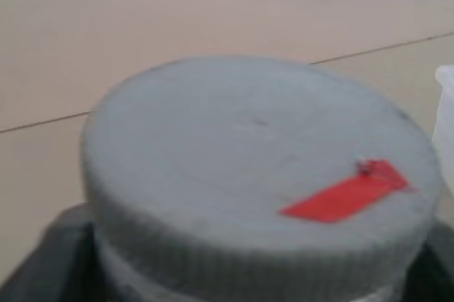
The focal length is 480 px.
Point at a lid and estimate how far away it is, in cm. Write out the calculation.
Pixel: (202, 147)
Endpoints: (84, 175), (439, 190)
Apparent span = √((439 − 84)² + (190 − 175)²) = 355 px
Real span ≈ 4.4 cm
Depth = focal length × real span ÷ apparent span = 480 × 4.4 ÷ 355 = 5.9 cm
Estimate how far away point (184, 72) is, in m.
0.075
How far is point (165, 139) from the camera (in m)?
0.063
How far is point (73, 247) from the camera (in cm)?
7.4
